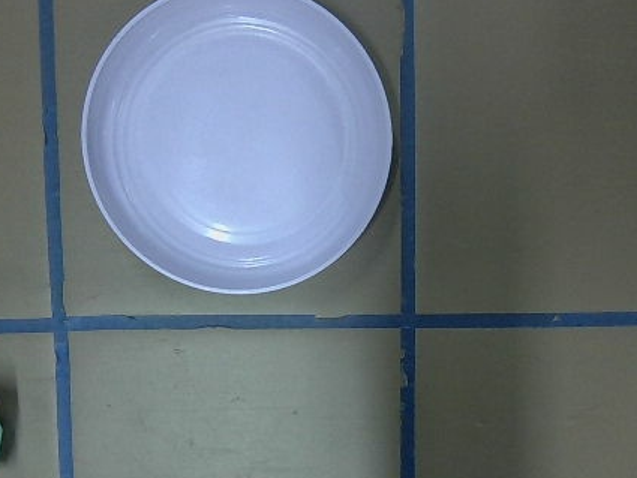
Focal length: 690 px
The 3D distance between the spot at pixel column 457, row 460 and the spot at pixel column 300, row 27 comes to 0.32 metres.
As the crow flies, the spot at pixel column 498, row 54 to the spot at pixel column 397, row 150 is 0.09 metres.
The picture puts the spot at pixel column 498, row 54 at a depth of 0.47 metres.
The spot at pixel column 188, row 71 sits 0.47 metres from the camera.
The estimated depth of the spot at pixel column 29, row 396 from the camera is 0.49 metres.
